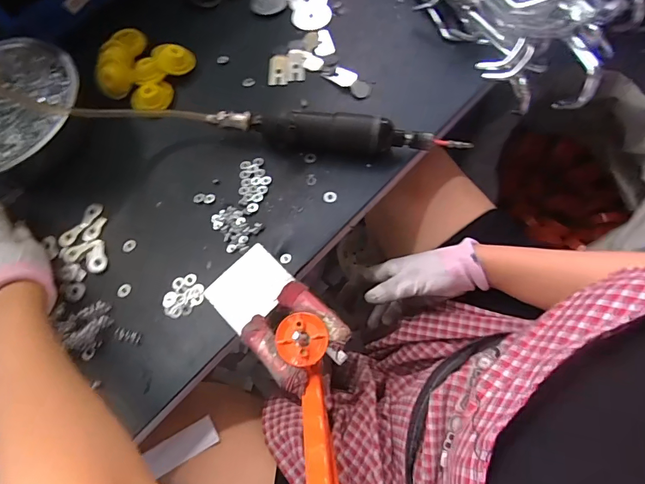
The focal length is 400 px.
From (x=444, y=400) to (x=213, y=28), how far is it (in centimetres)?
52.9

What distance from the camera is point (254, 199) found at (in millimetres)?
432

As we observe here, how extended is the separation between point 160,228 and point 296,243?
0.503ft

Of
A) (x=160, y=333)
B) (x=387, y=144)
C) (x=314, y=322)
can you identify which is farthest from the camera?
(x=387, y=144)

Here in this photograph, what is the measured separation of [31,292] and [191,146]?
227 millimetres

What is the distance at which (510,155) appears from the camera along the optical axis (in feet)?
3.03

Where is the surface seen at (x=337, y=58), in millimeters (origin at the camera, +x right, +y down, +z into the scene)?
(17, -227, 492)

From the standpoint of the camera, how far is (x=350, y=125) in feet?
1.39

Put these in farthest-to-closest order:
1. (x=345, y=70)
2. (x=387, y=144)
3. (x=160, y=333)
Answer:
1. (x=345, y=70)
2. (x=387, y=144)
3. (x=160, y=333)

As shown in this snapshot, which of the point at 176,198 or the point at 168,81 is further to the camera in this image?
the point at 168,81

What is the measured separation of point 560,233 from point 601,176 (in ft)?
0.48

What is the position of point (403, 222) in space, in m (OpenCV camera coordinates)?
(0.100, -0.025, 0.522)

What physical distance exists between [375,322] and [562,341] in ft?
0.82

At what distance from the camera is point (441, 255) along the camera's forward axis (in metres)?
0.46

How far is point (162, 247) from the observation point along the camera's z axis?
1.384 feet

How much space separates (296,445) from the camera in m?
0.40

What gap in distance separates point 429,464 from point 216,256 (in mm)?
274

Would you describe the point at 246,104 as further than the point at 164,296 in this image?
Yes

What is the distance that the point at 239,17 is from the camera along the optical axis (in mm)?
530

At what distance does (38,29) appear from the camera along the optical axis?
47.6 cm

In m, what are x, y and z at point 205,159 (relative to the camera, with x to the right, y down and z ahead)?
(-0.137, -0.096, 0.452)

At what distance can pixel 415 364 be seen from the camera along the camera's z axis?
0.52 metres

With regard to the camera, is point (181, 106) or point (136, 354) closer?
point (136, 354)
